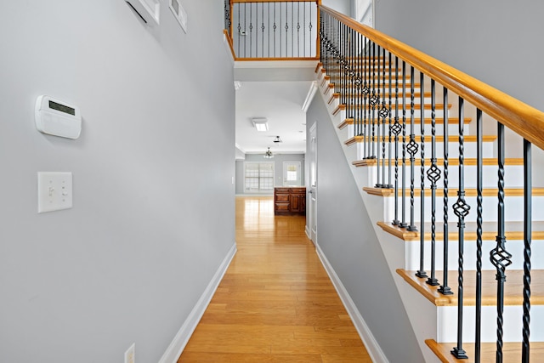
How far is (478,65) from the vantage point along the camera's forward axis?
2113mm

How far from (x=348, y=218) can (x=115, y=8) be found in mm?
2101

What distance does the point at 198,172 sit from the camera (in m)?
2.13

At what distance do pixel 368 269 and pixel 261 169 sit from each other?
1385cm

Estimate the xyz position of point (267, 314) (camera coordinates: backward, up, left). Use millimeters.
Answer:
(-2240, -1129, 40)

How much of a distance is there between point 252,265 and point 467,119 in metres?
2.79

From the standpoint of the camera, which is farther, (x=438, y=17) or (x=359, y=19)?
(x=359, y=19)

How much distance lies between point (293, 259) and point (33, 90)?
3428 millimetres

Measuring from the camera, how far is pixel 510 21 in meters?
1.81

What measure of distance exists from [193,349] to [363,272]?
1.31 m

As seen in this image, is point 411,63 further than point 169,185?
No

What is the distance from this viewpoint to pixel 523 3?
1718 mm

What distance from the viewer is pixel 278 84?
4062 mm

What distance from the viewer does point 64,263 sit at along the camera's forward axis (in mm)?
828

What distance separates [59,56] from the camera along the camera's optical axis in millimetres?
791

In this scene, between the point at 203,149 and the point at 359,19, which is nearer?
the point at 203,149

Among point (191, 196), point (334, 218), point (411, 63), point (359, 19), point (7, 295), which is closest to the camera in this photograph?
point (7, 295)

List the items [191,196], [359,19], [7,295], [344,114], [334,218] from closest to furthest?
[7,295], [191,196], [344,114], [334,218], [359,19]

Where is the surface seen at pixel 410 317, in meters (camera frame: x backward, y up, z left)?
(-1.23, -0.63, -0.65)

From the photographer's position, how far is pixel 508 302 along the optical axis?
40.4 inches

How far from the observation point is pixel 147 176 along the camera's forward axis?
1.32m

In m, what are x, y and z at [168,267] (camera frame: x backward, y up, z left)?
(-1.59, -0.52, 0.62)

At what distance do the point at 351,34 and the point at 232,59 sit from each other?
1.93 meters
